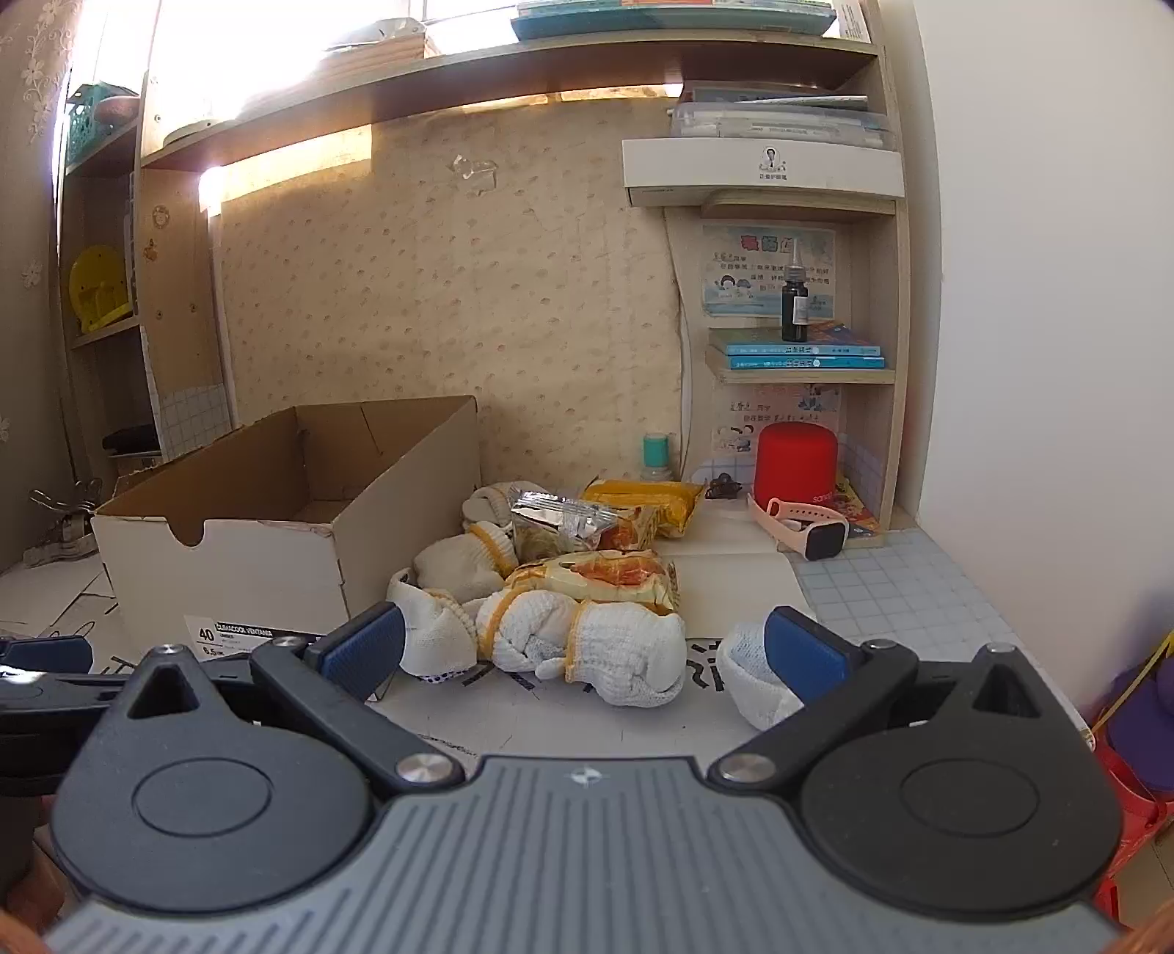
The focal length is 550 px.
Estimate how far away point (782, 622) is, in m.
0.12
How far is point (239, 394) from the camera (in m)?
0.63
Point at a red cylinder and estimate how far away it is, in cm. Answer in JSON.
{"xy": [797, 455], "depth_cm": 46.1}
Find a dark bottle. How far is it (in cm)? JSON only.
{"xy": [797, 276], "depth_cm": 43.5}
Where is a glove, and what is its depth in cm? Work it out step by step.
Pixel: (629, 650)
Edge pixels: (567, 639), (684, 670)
Span in pixels = sqrt((684 - 567)^2 + (670 - 639)^2) = 121 px
Physical span: about 6.7 cm
Depth = focal length * physical span / span in pixels = 550 * 6.7 / 121 = 30.5 cm
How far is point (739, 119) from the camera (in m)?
0.35
